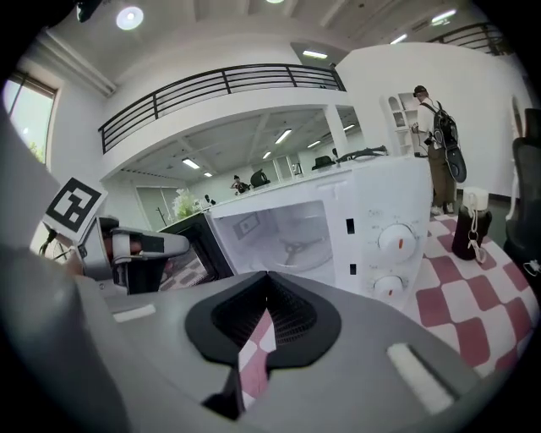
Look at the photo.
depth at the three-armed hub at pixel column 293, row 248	16.0 inches
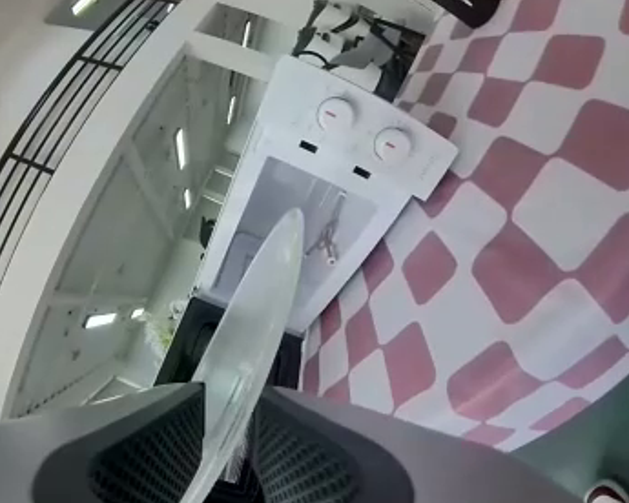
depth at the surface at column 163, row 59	85.1 inches
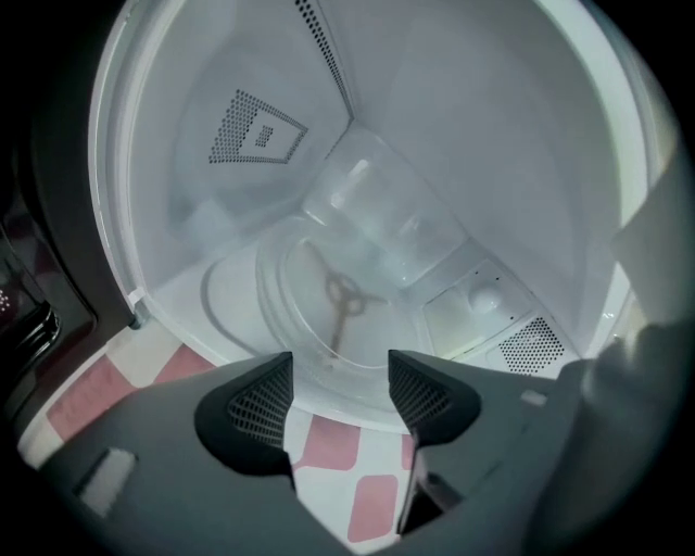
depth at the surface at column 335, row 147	8.2 inches
